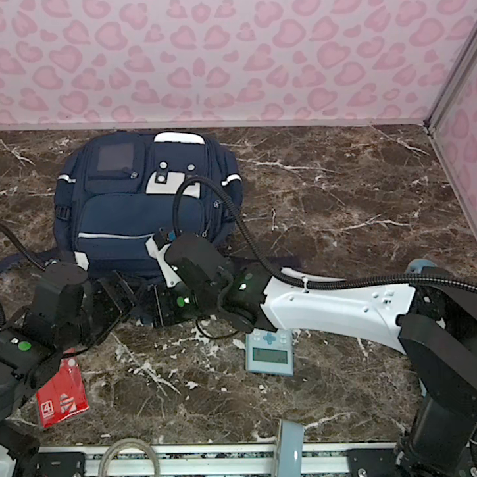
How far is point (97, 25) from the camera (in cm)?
106.0
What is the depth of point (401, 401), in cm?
82.2
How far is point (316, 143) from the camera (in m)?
1.199
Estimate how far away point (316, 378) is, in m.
0.847
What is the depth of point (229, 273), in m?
0.679
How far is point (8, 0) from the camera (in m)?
1.010
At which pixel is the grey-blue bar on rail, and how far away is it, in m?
(291, 433), 0.756 m
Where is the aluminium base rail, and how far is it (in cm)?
(192, 476), 75.8 cm
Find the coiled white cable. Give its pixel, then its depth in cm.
(136, 442), 76.7 cm
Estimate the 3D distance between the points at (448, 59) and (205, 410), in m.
0.923
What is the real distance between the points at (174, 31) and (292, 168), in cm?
41.4
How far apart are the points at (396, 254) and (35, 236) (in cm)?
74.3
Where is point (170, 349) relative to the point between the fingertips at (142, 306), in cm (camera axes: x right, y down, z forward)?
4.8, 8.9, 4.0
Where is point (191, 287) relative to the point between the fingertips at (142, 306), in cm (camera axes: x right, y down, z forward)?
7.8, -7.0, -15.2
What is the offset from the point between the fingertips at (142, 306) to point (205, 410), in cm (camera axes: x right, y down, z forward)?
10.6, 16.4, -2.7
